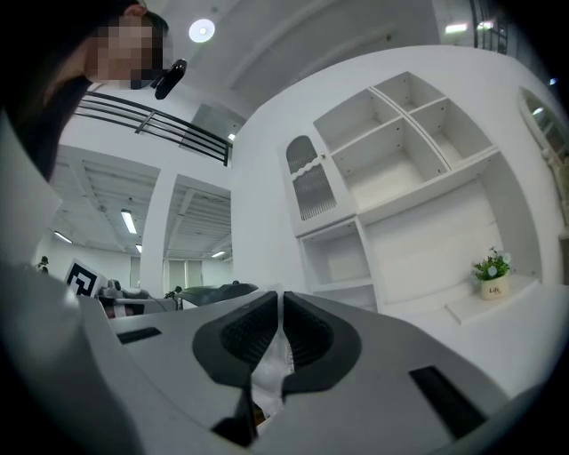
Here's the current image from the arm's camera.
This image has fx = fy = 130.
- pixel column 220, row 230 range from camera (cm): 374.0
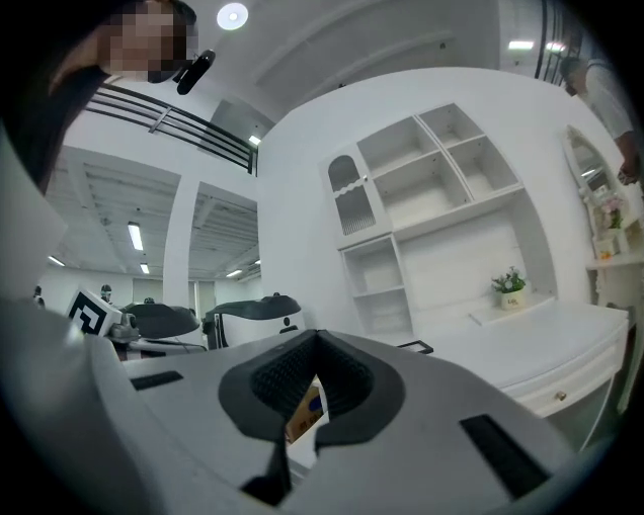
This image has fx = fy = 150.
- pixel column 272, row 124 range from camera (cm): 299.6
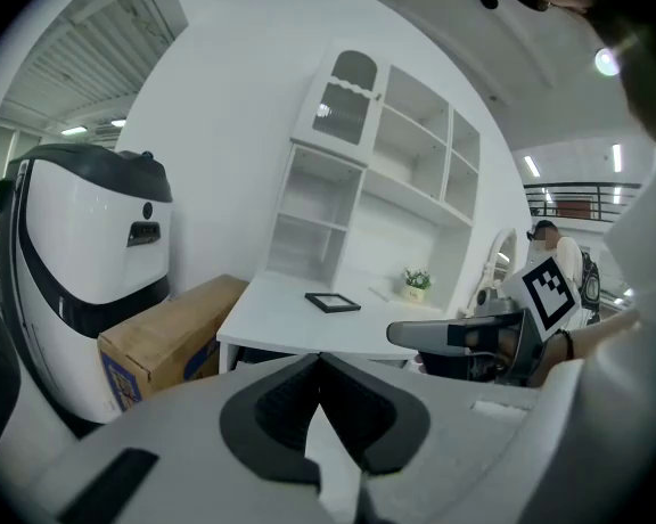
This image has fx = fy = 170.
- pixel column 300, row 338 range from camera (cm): 29.9
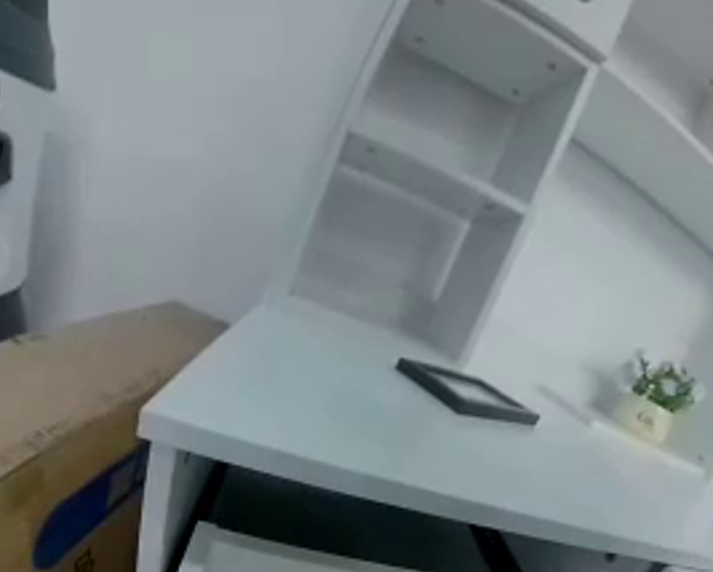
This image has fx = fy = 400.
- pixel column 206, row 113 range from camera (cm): 74.6
